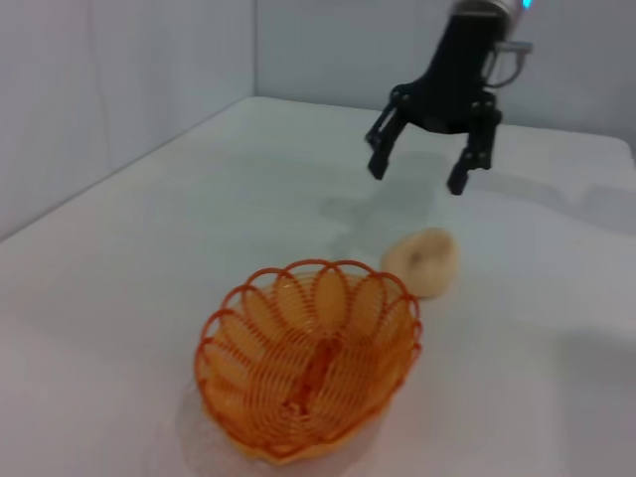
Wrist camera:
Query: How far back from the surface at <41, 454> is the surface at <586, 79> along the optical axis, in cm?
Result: 50.2 cm
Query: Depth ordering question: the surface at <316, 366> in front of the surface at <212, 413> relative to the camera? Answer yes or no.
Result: no
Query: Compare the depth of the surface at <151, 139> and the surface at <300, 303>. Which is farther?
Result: the surface at <151, 139>
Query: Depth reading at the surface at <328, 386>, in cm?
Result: 39.5 cm
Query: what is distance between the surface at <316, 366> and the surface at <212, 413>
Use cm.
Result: 8.8 cm
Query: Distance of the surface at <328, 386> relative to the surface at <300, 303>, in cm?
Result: 7.6 cm
